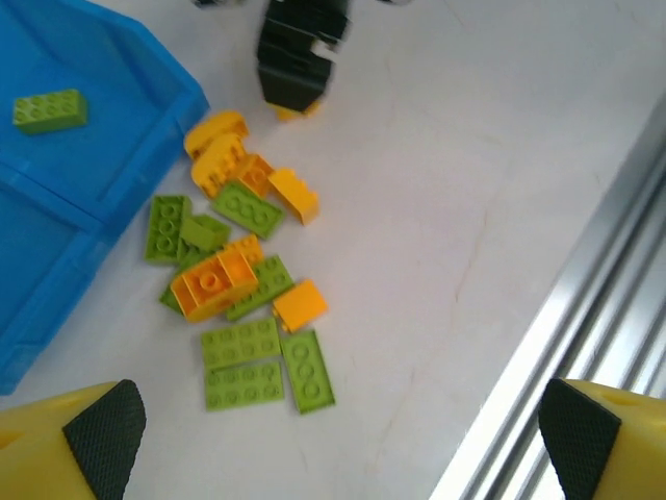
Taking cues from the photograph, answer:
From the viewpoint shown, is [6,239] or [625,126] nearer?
[6,239]

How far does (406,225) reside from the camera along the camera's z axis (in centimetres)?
38.9

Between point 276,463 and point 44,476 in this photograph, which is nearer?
point 44,476

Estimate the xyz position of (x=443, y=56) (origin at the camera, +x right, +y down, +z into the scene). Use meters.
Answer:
(0.123, -0.214, 0.452)

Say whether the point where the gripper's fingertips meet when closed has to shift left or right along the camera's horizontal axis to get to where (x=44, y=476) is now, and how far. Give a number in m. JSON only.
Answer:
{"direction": "left", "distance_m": 0.048}

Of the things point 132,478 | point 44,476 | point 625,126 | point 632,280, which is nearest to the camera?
point 44,476

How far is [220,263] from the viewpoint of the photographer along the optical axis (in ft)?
1.061

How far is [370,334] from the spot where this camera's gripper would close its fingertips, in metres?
0.269

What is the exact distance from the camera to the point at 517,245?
38.1cm

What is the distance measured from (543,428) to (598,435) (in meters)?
0.020

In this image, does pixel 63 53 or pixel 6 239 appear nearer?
pixel 6 239

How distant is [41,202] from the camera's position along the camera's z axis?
30.2cm

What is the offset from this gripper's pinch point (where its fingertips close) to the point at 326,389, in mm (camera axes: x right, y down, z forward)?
(-8, 80, 243)

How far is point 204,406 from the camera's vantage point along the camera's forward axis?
0.341 m

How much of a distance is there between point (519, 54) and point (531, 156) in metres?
0.130

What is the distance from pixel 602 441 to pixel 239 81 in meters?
0.458

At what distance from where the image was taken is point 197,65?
1.494 feet

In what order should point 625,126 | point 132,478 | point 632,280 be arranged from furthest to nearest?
point 625,126, point 632,280, point 132,478

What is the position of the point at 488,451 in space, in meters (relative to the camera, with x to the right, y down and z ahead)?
(0.125, 0.163, 0.328)

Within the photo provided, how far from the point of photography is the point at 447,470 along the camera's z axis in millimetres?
324

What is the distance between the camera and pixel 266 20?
29.6cm

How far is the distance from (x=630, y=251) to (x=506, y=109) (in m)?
0.184

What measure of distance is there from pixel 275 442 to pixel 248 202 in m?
0.211

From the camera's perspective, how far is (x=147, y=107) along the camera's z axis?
432 mm

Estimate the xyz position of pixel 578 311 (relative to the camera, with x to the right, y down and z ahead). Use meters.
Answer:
(0.218, 0.056, 0.362)

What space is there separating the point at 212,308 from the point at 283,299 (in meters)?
0.060

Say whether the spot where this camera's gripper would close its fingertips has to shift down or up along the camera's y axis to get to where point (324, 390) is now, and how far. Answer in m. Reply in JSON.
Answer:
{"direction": "down", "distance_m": 0.081}
